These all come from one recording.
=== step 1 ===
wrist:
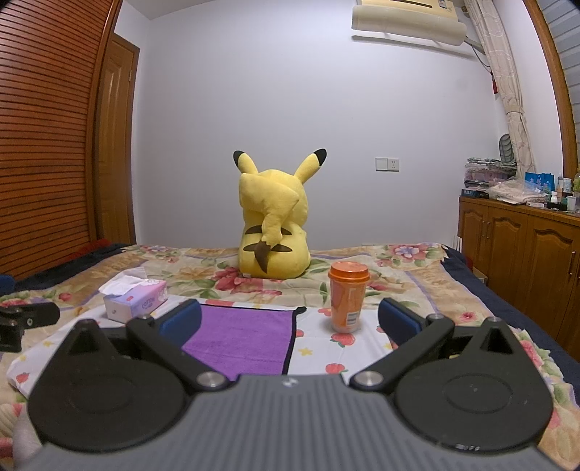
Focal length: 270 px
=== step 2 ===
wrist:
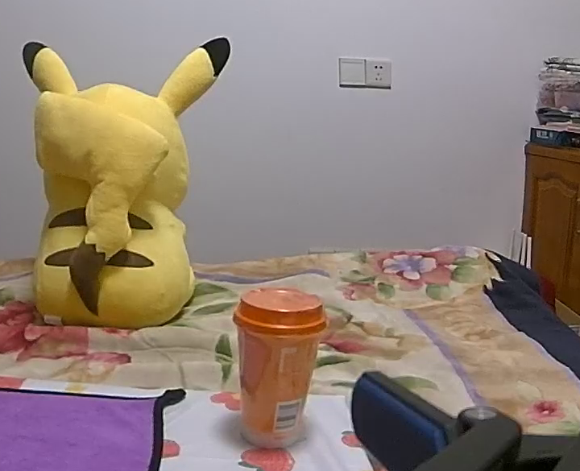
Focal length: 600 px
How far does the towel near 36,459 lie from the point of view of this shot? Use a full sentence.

The distance from the camera to the towel near 36,459 is 45 centimeters.

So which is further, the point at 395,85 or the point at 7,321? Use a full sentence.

Given the point at 395,85 and the point at 7,321, the farther one from the lens is the point at 395,85.

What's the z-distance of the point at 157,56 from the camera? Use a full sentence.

The estimated depth of the point at 157,56 from the camera is 176 centimeters.

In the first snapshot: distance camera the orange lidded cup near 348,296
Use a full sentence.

In camera coordinates, the orange lidded cup near 348,296 has a depth of 49 centimeters.

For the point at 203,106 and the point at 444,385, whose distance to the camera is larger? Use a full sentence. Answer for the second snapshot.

Of the point at 203,106 and the point at 444,385, the one sitting further away is the point at 203,106.

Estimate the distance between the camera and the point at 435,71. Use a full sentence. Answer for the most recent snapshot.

Along the camera's viewing axis, the point at 435,71 is 187 centimeters out.

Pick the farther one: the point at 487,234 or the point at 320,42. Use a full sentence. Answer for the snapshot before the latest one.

Looking at the point at 487,234 and the point at 320,42, the one further back is the point at 320,42.

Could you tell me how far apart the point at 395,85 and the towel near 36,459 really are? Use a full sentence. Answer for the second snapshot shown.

As the crow flies, the point at 395,85 to the towel near 36,459 is 167 centimeters.

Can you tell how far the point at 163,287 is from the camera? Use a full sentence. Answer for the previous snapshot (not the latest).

The camera sees the point at 163,287 at a depth of 63 centimeters.

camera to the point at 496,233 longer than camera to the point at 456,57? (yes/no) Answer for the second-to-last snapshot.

no

